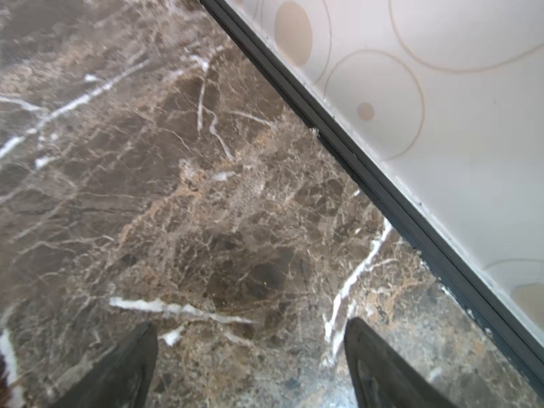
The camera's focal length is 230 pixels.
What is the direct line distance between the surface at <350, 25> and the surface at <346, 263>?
roughly 18.6 centimeters
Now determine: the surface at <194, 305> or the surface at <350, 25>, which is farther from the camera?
The farther one is the surface at <350, 25>.
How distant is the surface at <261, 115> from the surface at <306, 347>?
Around 15.8 centimeters.
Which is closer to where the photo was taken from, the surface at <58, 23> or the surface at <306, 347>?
It's the surface at <306, 347>.
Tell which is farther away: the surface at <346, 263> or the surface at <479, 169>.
It's the surface at <479, 169>.
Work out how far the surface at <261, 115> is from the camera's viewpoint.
Roughly 18.6 centimeters from the viewpoint.
